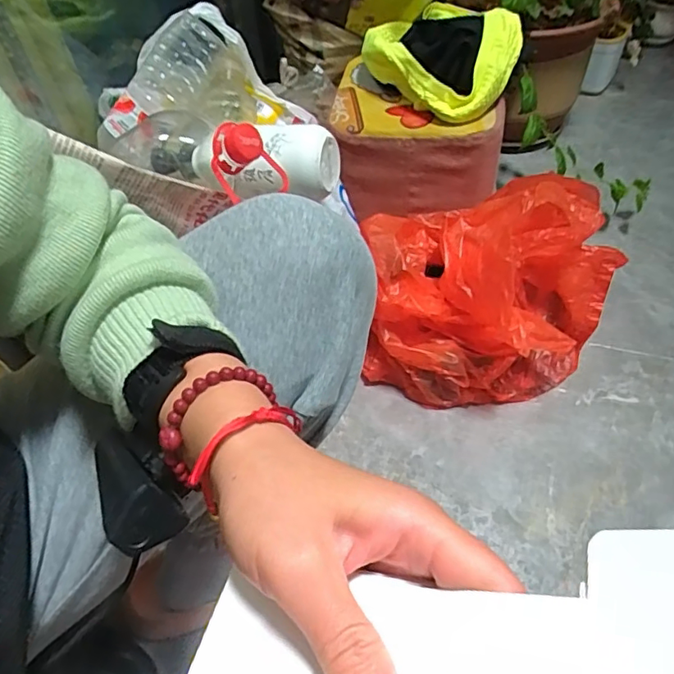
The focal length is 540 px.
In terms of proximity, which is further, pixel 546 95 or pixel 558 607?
pixel 546 95

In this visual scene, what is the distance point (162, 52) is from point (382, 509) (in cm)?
60.1

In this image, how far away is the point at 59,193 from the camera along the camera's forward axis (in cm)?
27.2

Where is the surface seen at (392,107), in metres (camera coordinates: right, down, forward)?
(0.083, -0.342, 0.819)

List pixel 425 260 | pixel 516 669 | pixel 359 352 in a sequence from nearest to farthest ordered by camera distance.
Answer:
pixel 516 669, pixel 359 352, pixel 425 260

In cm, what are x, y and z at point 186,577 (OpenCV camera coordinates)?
(-14.7, 23.5, 52.2)

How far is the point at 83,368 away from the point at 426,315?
0.470 meters

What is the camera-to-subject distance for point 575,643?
0.130m

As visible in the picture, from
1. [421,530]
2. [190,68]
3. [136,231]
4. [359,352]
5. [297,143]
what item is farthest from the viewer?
[190,68]

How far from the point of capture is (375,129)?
0.787 meters

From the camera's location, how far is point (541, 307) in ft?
2.550

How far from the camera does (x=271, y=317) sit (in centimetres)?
34.1

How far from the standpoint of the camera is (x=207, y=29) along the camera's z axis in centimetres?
61.1

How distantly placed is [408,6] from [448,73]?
157 millimetres

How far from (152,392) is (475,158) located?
684 millimetres

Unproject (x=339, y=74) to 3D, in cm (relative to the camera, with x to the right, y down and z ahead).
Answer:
(0.5, -46.5, 97.3)

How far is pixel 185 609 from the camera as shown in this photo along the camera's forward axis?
0.549 meters

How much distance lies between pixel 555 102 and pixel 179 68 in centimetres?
84.1

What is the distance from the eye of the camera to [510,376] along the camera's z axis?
0.755 meters

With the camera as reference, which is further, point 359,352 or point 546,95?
point 546,95

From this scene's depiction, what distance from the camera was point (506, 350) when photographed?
0.716 meters

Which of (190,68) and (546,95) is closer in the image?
(190,68)

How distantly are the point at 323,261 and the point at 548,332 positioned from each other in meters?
0.428
